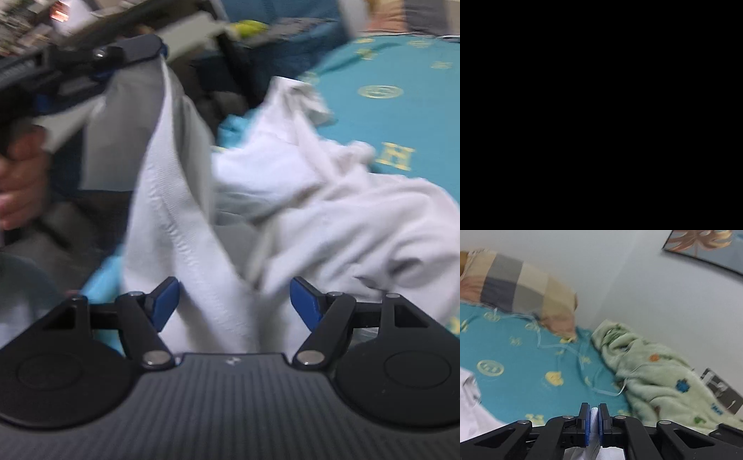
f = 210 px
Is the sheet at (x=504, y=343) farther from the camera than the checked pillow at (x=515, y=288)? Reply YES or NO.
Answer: NO
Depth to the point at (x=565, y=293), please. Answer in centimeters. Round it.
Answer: Maybe 122 cm.
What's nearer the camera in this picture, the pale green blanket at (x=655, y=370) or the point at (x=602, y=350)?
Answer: It looks like the pale green blanket at (x=655, y=370) is nearer.
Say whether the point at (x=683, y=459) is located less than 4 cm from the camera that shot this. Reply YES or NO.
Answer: NO
